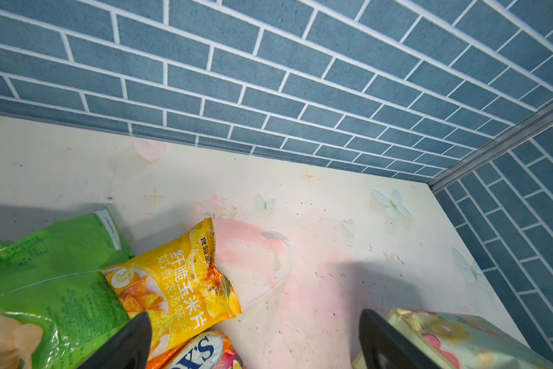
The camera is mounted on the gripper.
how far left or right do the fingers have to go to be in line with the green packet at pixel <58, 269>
Left by 18 cm

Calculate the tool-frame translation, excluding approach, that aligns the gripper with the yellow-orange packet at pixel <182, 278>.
Left by 8 cm, down by 9 cm

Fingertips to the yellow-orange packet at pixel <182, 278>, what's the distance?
17 cm

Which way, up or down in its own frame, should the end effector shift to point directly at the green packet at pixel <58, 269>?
Down

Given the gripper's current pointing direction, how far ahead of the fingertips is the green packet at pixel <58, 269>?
8 cm

